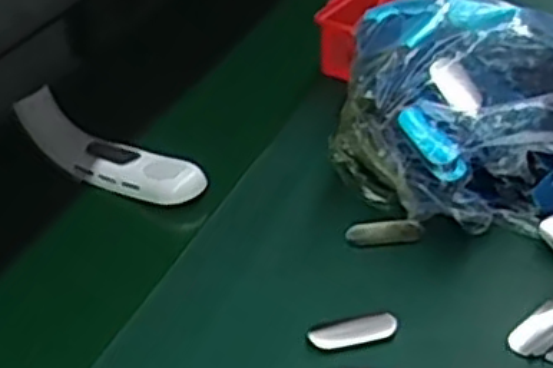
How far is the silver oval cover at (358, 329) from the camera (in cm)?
57.1
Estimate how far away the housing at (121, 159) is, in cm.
77.1
